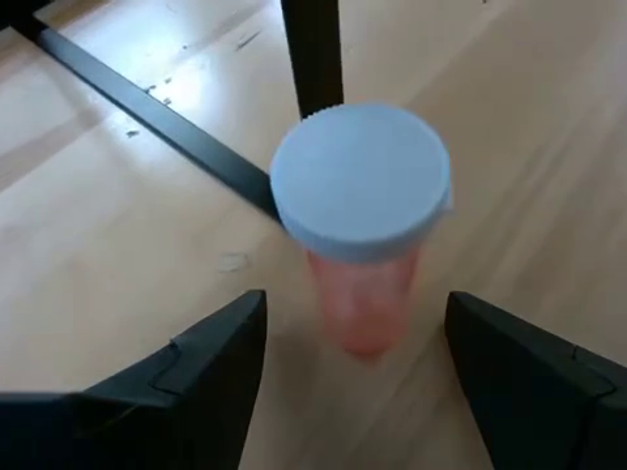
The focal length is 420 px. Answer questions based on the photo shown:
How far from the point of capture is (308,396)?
0.102 metres

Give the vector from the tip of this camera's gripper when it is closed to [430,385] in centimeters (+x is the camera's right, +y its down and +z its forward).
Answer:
(1.4, 1.6, -0.9)

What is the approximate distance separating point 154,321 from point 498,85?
0.453 ft

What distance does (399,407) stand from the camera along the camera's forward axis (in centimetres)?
9.8

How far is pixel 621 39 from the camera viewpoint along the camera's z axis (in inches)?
6.09

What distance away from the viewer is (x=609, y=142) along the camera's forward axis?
0.130 m

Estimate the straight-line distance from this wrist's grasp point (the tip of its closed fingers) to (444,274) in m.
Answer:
0.024

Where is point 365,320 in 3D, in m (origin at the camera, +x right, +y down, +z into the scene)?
(0.011, 0.018, 0.089)

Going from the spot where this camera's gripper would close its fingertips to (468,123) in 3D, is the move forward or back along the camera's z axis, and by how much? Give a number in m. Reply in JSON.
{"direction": "forward", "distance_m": 0.032}

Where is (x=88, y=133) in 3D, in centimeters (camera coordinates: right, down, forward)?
(-8.4, -3.8, 16.0)

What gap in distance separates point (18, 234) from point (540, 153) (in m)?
0.169

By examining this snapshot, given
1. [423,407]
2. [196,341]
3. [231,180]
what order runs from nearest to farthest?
[196,341] → [423,407] → [231,180]

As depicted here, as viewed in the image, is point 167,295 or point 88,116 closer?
point 167,295

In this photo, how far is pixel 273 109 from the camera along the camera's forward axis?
15.5cm

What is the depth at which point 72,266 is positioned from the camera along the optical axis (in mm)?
129

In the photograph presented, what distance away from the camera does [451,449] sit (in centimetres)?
9.2

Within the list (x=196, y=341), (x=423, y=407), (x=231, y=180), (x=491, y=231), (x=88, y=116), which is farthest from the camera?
(x=88, y=116)

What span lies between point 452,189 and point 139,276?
97 millimetres

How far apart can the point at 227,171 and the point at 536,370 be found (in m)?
0.107

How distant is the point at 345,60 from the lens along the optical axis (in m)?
0.165

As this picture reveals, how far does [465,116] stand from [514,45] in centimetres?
4.4

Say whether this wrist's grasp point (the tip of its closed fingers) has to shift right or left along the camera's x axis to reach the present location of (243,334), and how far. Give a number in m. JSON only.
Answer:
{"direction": "left", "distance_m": 0.027}

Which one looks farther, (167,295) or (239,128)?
(239,128)

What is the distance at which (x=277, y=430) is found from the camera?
9.9 cm

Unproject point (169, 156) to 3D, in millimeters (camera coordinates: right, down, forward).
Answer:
(-50, -28, 149)

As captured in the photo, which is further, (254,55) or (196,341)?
(254,55)

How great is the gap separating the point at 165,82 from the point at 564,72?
151 mm
